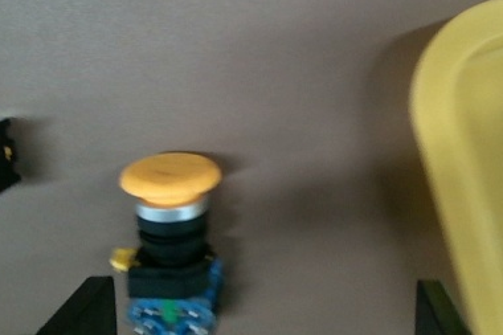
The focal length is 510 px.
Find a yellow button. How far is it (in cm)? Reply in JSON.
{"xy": [171, 179], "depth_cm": 19.7}
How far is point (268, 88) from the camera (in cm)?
22.0
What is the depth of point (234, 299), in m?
0.238
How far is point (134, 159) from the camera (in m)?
0.227
